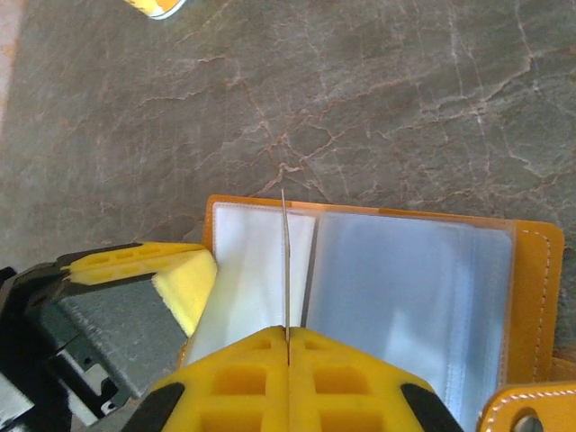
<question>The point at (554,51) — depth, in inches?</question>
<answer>4.5in.</answer>
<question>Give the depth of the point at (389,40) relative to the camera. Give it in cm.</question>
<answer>14.8cm.</answer>
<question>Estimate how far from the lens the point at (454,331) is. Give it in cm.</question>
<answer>11.5cm.</answer>
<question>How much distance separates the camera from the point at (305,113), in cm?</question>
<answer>16.9cm.</answer>
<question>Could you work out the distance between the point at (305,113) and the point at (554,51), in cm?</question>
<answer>9.7cm.</answer>
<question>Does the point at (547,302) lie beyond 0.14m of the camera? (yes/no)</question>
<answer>No.</answer>
